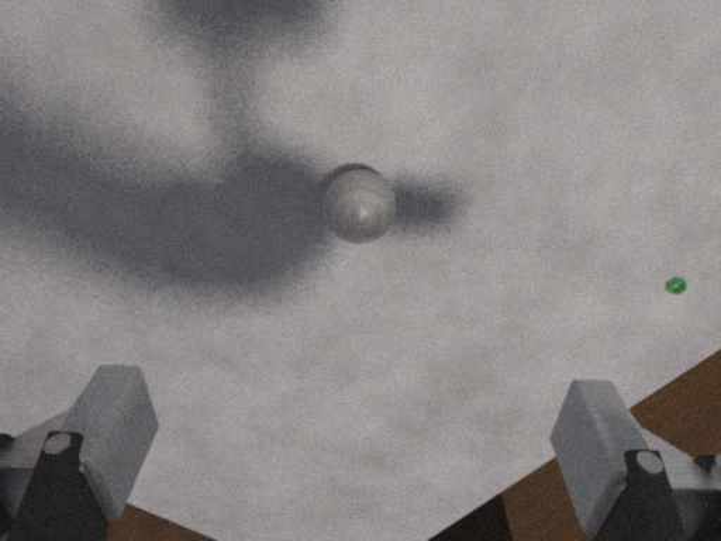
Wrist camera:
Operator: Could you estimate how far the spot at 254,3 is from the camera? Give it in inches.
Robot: 9.3
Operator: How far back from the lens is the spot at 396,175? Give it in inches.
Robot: 11.0
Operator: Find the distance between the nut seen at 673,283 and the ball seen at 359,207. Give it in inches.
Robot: 8.2
